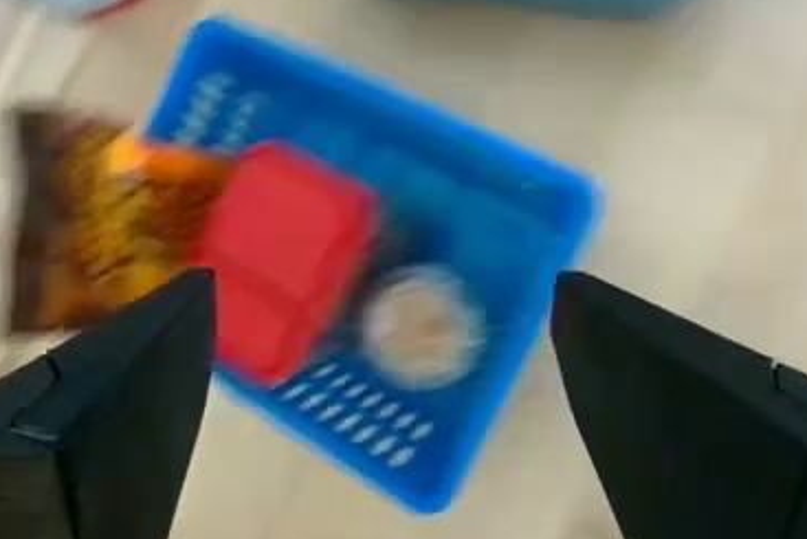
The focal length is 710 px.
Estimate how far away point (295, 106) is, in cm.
29.0
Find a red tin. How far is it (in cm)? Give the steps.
Pixel: (291, 256)
Edge pixels: (224, 362), (327, 165)
Span in the image = sqrt((327 - 224)^2 + (362 - 165)^2) = 222 px
Real span ≈ 6.7 cm
Depth = focal length * real span / span in the image = 710 * 6.7 / 222 = 21.4 cm
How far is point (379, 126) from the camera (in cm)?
26.0
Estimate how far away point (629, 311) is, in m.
0.089
